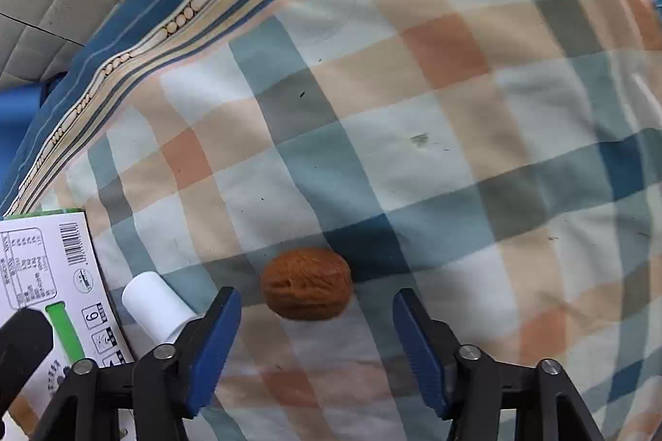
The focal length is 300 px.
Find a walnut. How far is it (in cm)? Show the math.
Location: (306, 283)
Opposite edges: (261, 284), (352, 284)
Span in pixels = 352 - 261 = 91 px
Physical span ≈ 3.8 cm
Depth = focal length · physical span / span in pixels = 300 · 3.8 / 91 = 12.5 cm
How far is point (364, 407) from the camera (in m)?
0.138
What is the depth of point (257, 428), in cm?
16.1
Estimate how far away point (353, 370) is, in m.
0.137
